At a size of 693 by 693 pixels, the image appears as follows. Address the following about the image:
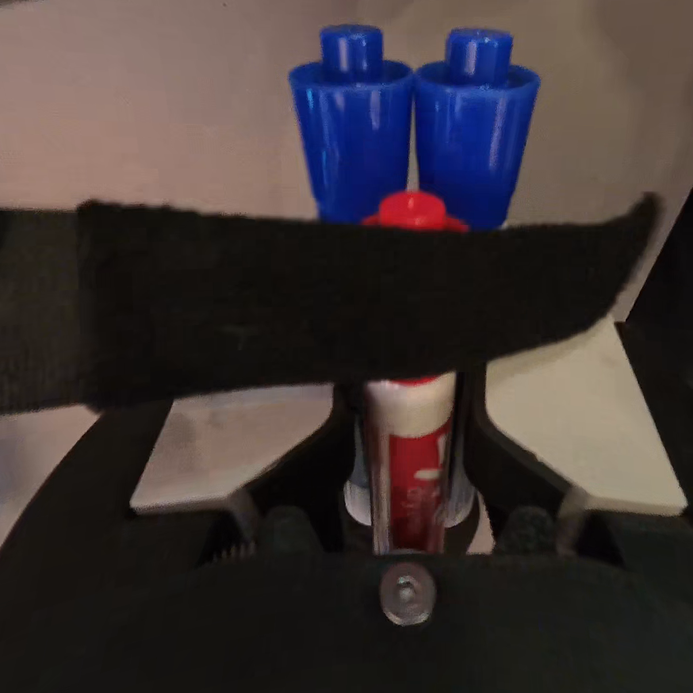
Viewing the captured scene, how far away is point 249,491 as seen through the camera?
70 millimetres

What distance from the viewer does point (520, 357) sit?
80 millimetres

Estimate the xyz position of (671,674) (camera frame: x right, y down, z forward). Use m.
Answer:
(0.031, 0.030, 0.045)

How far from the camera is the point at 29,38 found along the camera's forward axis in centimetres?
16.4

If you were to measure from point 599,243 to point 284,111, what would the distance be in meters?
0.143

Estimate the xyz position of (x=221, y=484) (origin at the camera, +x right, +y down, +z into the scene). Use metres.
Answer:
(-0.016, 0.017, 0.070)

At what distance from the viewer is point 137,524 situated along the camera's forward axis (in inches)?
2.66

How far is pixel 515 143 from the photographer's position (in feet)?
0.198

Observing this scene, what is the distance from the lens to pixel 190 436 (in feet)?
0.251

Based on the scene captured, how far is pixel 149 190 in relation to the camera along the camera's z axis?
0.194 m

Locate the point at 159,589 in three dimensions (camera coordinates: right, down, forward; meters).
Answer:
(-0.019, 0.025, 0.058)

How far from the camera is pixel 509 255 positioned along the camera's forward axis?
6.3 centimetres

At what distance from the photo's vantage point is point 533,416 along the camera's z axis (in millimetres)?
71

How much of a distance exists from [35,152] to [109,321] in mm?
180
